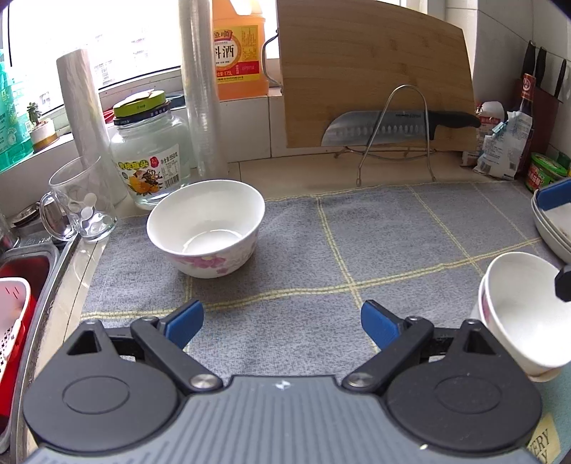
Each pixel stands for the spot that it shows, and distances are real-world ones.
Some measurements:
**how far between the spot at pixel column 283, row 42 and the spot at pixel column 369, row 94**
13.7 centimetres

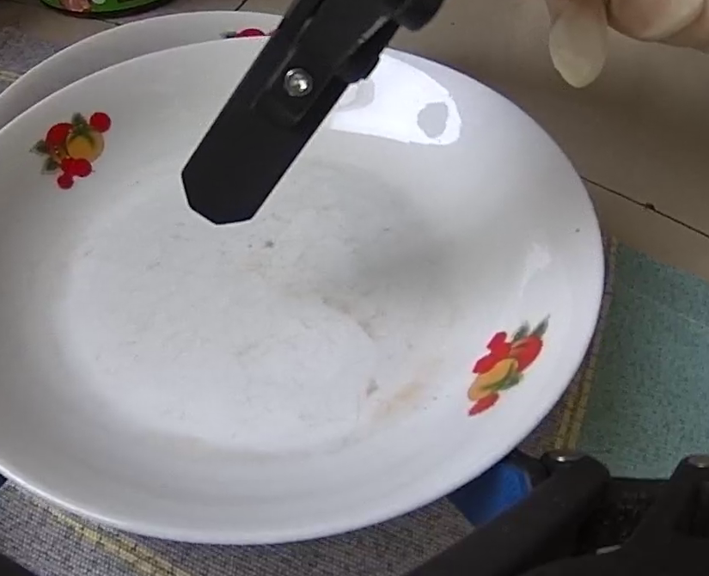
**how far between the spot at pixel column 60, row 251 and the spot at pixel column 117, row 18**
17.8 centimetres

